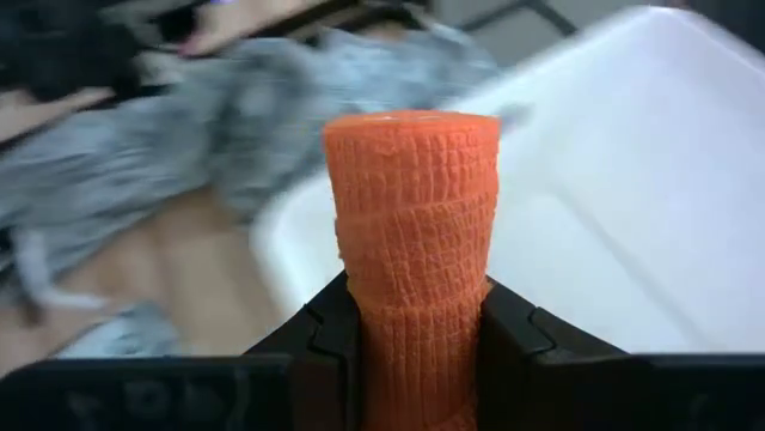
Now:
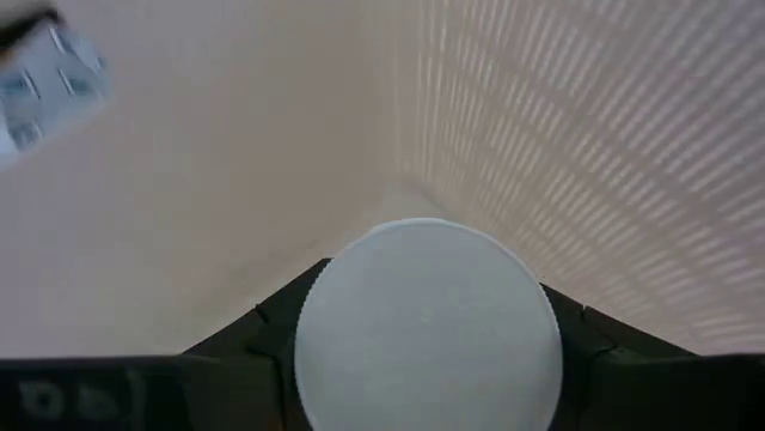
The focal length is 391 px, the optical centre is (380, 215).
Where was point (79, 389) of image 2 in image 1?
on the gripper
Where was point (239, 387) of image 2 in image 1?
on the gripper
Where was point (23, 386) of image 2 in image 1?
on the gripper
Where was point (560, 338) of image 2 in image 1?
on the gripper
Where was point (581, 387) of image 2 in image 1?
on the gripper
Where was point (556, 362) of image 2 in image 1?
on the gripper
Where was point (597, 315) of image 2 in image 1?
on the gripper
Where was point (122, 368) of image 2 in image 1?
on the gripper
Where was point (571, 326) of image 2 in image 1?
on the gripper
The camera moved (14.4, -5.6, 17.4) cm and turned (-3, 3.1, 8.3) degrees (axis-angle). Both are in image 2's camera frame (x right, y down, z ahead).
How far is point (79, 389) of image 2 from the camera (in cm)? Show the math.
In image 1: it moves with the camera, so can't triangulate
Depth ≈ 3.4 cm
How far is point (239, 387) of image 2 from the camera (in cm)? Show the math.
In image 1: it moves with the camera, so can't triangulate
Depth ≈ 4.9 cm
